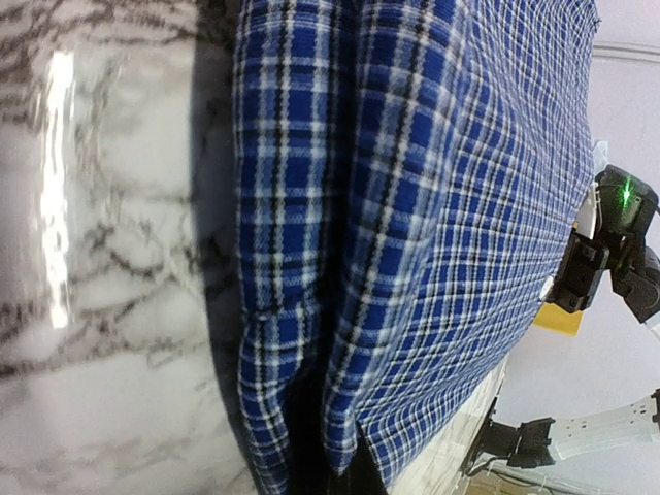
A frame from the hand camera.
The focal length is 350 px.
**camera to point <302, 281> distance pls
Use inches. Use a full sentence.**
From where the picture was taken, point <302, 281> is about 2.3 inches away.

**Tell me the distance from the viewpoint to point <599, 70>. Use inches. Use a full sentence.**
From the lens, point <599, 70> is about 20.3 inches away.

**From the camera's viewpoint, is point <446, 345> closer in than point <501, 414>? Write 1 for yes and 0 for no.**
1

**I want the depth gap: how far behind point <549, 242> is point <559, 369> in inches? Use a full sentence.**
The additional distance from the camera to point <559, 369>, beyond point <549, 242>, is 19.8 inches.

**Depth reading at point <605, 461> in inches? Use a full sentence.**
Looking through the camera, point <605, 461> is about 22.4 inches away.

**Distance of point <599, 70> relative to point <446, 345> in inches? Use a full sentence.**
The straight-line distance between point <446, 345> and point <599, 70> is 30.9 inches.

